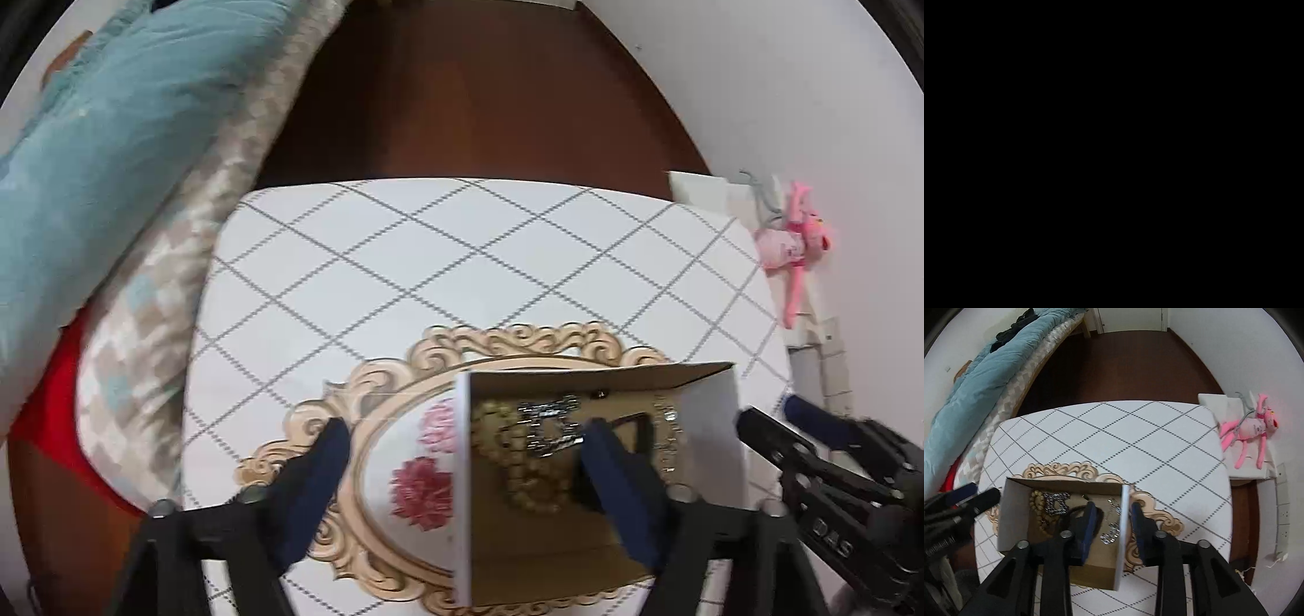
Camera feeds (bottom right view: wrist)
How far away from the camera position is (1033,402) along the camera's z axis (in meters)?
0.961

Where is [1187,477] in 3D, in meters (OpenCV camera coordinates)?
(0.116, 0.013, 0.208)

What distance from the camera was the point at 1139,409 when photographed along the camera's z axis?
25.9cm

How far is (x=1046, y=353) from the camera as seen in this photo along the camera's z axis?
0.534 m

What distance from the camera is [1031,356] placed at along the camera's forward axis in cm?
45.4

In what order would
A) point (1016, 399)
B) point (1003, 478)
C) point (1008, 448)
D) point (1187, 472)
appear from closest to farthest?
point (1187, 472) → point (1003, 478) → point (1008, 448) → point (1016, 399)

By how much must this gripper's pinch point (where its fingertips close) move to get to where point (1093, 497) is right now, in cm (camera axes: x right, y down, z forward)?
(-3.0, 0.6, 8.7)

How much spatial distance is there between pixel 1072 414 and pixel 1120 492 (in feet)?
0.631

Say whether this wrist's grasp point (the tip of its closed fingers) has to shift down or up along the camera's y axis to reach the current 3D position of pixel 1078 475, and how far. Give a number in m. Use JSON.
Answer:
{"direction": "up", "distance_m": 0.026}

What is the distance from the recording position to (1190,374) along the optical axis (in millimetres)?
856

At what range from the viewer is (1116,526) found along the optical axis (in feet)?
0.651

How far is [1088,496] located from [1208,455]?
0.688ft

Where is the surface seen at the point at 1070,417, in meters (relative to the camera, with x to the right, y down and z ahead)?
(-0.087, -0.106, 0.277)

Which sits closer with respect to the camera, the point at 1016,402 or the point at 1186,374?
the point at 1016,402

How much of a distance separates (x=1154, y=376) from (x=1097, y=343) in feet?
3.003

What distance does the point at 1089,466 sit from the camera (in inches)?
9.31

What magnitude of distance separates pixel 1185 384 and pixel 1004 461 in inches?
43.92

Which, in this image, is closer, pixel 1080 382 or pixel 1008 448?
pixel 1008 448

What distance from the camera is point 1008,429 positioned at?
0.305 m

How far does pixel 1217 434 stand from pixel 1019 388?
644 millimetres

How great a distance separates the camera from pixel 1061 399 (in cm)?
91.8

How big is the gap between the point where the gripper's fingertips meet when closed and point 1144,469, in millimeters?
110

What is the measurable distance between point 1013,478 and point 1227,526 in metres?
0.342

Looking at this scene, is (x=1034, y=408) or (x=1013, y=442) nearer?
(x=1013, y=442)

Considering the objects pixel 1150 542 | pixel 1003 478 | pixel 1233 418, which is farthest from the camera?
pixel 1233 418

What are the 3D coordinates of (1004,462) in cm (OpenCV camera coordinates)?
(-25.2, -1.5, 27.2)

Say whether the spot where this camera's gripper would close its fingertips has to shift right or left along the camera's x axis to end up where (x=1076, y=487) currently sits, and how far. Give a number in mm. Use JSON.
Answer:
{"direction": "left", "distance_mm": 49}
